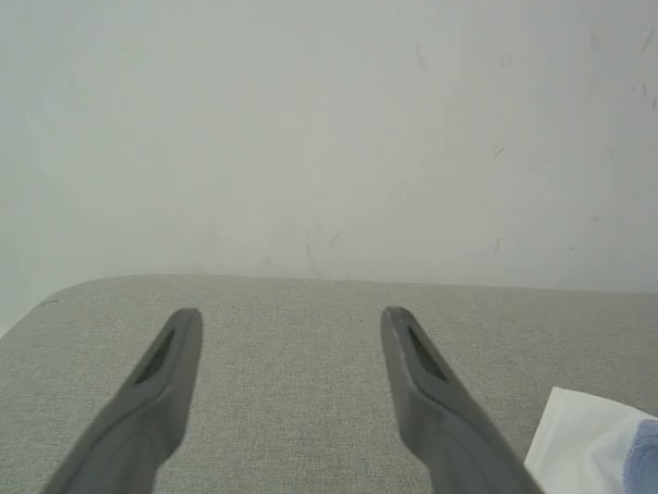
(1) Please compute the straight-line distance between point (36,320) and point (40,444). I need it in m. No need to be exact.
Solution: 0.19 m
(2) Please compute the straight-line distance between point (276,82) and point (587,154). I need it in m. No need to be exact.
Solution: 0.41 m
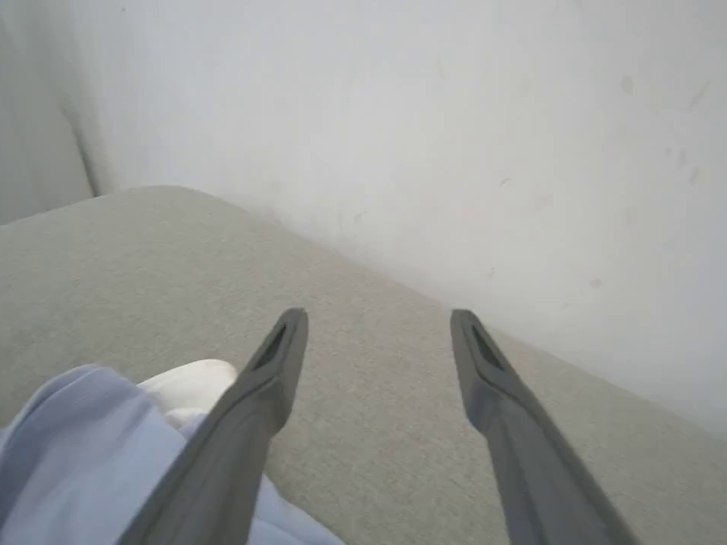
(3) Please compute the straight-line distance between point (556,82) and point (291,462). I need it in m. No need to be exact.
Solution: 0.43 m
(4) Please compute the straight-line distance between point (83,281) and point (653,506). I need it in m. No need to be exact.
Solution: 0.50 m
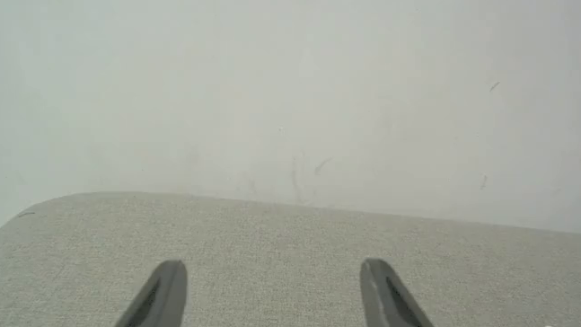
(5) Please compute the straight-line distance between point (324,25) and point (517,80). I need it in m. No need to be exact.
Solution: 0.25 m
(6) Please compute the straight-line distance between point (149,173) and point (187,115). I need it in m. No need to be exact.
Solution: 0.11 m
